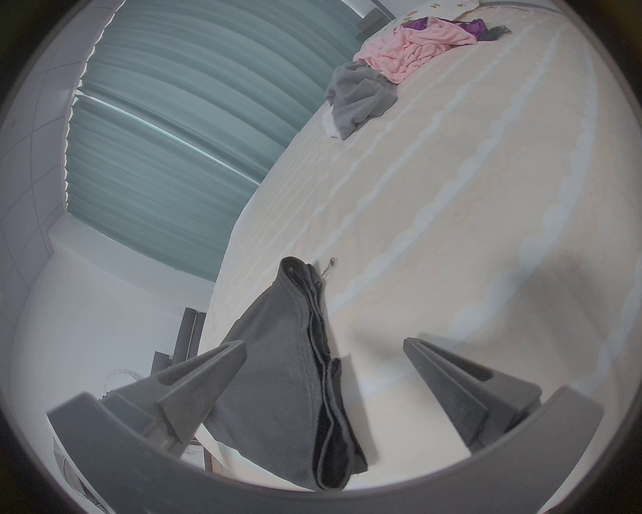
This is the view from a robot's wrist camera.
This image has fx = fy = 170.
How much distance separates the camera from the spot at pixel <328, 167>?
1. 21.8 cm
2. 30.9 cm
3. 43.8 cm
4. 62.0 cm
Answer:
2. 30.9 cm
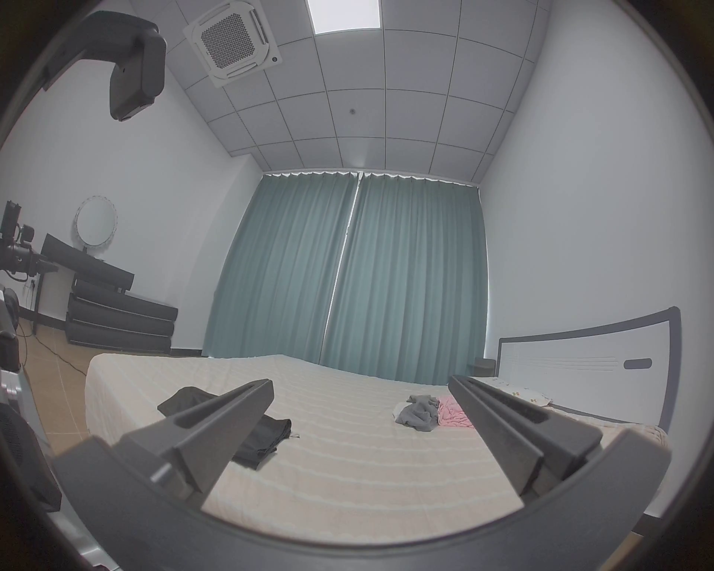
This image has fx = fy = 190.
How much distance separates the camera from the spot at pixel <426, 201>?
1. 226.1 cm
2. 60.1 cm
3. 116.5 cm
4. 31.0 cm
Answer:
1. 226.1 cm
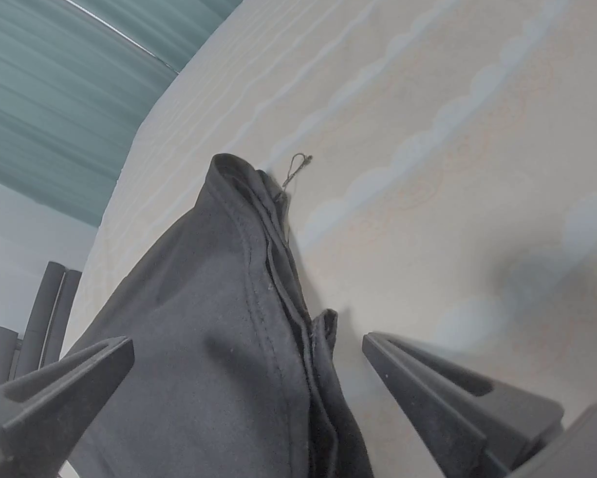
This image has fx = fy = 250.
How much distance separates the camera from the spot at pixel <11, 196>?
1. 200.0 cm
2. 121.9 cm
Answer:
2. 121.9 cm
